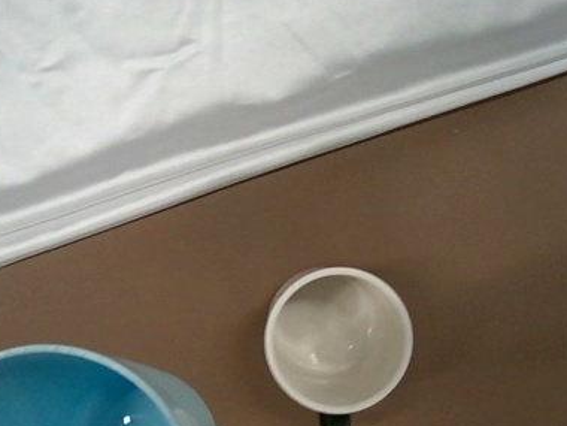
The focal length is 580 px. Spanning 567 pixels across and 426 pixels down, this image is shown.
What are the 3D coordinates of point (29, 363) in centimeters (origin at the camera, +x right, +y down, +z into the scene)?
(-7.0, 4.1, 15.1)

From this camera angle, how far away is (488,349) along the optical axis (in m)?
0.456

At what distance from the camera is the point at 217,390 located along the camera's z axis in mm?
444

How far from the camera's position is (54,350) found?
13.8cm

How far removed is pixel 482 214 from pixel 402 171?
0.071 m

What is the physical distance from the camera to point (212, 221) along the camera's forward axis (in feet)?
1.480

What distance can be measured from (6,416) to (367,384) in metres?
0.276

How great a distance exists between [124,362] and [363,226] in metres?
0.330

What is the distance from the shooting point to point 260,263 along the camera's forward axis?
0.450 meters

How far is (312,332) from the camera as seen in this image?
44.3 centimetres

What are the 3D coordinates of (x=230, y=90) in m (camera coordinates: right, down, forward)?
(-0.041, -0.092, 0.450)

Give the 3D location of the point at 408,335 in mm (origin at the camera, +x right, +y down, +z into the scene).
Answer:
(79, 79, 369)

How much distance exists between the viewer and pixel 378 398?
365mm

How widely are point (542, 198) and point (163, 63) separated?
31.0cm

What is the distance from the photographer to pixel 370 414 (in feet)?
1.472

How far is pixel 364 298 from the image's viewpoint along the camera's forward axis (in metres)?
0.421

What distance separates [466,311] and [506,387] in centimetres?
6.9

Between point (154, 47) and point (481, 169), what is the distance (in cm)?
26.8
